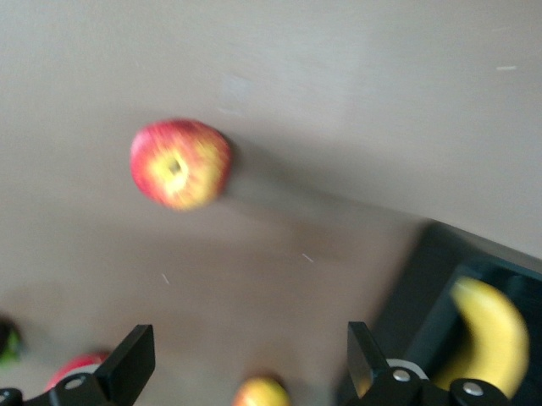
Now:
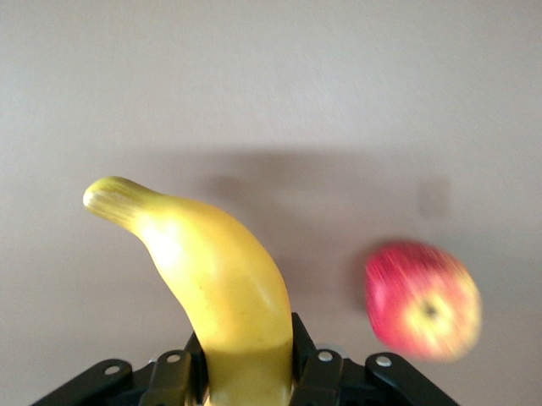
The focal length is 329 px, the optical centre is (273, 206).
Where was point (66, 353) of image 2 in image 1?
out of view
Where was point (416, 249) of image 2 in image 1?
[189, 123]
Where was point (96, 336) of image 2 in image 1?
out of view
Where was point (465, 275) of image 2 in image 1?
[209, 145]
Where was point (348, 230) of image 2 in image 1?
[157, 103]
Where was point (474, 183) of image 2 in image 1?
[268, 88]
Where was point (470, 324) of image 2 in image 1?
[201, 186]
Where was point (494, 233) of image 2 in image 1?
[279, 140]
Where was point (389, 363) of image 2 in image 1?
on the gripper
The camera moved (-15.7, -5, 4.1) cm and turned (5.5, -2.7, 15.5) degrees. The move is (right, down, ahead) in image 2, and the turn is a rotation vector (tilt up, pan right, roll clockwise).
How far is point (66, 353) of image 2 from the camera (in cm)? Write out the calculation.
Match in image 1: out of view, so can't triangulate
Depth ≈ 28.2 cm
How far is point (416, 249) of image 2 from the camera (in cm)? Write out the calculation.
Match in image 1: (189, 123)
Lens distortion: small
Without the rotation = (189, 123) rotated by (-5.5, 2.7, -15.5) degrees = (192, 179)
Disparity in x = 192 - 416 = -224 px
Pixels from centre = 192 - 273 = -81 px
Depth = (focal length × move right - pixels from centre × move ahead) / disparity = (329 × (-15.7) - (-81) × 4.1) / (-224) = (-5165.3 - (-332.1)) / (-224) = -4833.2 / (-224) = 21.6 cm
